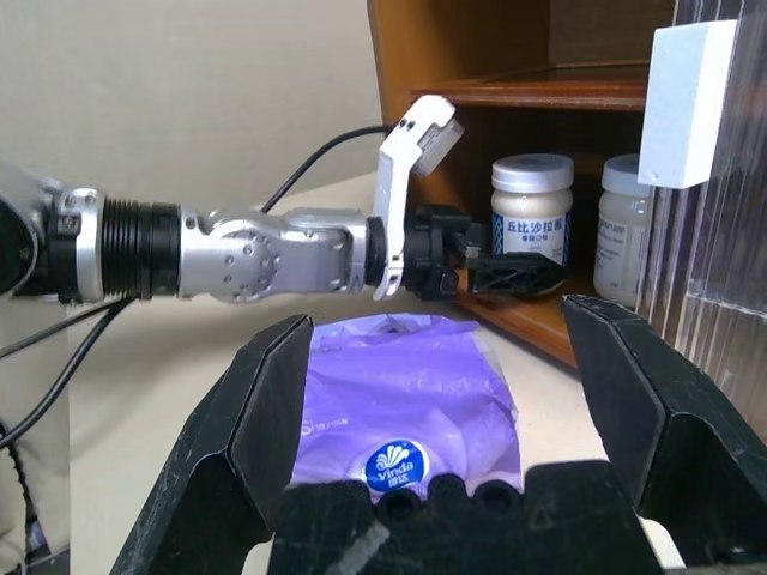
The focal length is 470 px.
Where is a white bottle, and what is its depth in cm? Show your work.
Position in the image: (531, 200)
Endpoints: (529, 250), (534, 153)
Apparent span = √((534 − 529)² + (250 − 153)²) = 97 px
Physical span ≈ 6.9 cm
Depth = focal length × physical span / apparent span = 470 × 6.9 / 97 = 33.4 cm
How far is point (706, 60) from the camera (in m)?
0.165
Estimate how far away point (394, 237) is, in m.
0.285
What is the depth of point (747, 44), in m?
0.169
